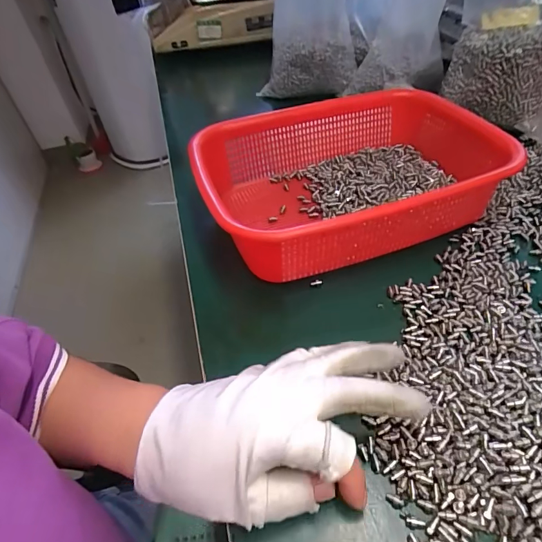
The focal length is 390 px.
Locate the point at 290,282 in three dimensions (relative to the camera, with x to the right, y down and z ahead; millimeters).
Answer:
(19, 10, 346)

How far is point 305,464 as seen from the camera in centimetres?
19.3

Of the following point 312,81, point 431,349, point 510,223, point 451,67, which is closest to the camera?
point 431,349

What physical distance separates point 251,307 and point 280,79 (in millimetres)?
467

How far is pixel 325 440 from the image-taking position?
19.4 centimetres

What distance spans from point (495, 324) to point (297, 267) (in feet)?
0.530

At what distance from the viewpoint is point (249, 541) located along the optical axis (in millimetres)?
214

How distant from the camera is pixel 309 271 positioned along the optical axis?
33.9cm

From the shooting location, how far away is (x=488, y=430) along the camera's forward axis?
222mm

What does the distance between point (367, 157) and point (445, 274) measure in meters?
0.197

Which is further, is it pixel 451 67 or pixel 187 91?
pixel 187 91

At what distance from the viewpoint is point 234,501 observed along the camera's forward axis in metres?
0.194

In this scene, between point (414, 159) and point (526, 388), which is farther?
point (414, 159)

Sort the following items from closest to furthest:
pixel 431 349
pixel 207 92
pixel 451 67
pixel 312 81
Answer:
pixel 431 349
pixel 451 67
pixel 312 81
pixel 207 92

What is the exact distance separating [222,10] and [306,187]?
645 mm

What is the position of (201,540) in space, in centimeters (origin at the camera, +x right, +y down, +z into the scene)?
(-6.2, 24.6, 36.6)

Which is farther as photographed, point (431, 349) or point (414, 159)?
point (414, 159)

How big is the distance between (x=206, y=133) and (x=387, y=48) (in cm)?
33.1

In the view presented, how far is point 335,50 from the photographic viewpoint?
0.594 m

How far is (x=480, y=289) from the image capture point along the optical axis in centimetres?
31.1

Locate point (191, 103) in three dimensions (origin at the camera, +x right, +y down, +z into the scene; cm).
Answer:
(-19.2, -41.2, 97.5)

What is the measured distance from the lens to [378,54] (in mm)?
566

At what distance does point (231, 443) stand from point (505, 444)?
156 mm
